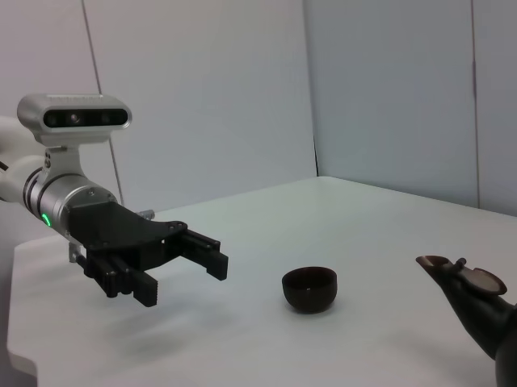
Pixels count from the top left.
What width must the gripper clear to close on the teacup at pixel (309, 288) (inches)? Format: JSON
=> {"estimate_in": 1.9}
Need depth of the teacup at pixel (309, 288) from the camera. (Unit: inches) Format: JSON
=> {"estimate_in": 18.6}
